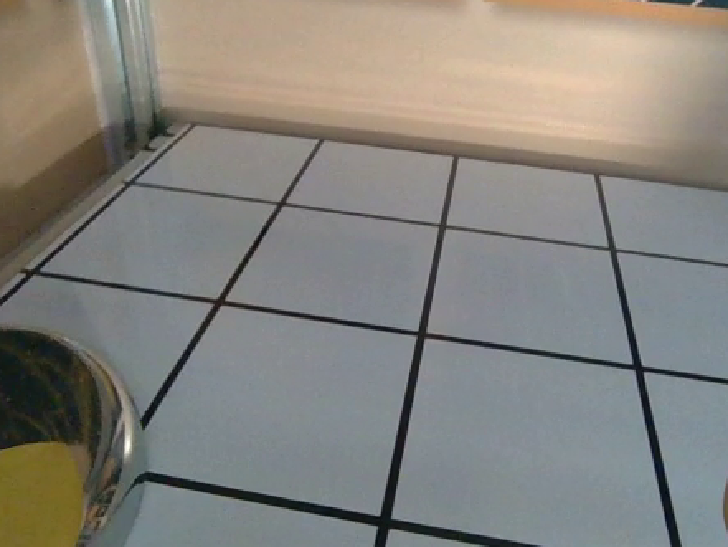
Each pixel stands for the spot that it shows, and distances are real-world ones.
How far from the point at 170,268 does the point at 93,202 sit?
0.330ft

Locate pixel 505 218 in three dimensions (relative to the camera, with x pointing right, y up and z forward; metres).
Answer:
(0.089, 0.034, 0.402)

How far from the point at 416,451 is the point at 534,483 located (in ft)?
0.148

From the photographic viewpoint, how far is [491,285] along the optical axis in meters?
0.344

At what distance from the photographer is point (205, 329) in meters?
0.310

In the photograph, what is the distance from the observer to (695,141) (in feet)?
1.484

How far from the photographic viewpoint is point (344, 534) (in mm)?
225

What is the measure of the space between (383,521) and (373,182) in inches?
9.87

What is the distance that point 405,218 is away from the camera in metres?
0.398

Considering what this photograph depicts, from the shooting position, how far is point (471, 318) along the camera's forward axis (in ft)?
1.055

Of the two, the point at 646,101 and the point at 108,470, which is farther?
the point at 646,101

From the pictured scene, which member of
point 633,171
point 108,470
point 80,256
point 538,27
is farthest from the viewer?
point 633,171

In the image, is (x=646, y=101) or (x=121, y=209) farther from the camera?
(x=646, y=101)

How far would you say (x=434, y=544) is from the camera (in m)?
0.223

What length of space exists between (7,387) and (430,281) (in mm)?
197

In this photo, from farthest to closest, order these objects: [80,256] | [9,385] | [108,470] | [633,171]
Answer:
[633,171], [80,256], [9,385], [108,470]

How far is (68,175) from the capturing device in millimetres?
478

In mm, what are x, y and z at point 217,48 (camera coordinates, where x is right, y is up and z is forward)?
(-112, 171, 494)

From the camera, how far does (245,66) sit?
1.628 ft

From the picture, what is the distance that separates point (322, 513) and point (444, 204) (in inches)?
9.07

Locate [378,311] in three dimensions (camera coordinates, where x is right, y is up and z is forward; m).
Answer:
(0.008, -0.018, 0.323)

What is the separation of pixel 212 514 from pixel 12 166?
302 millimetres
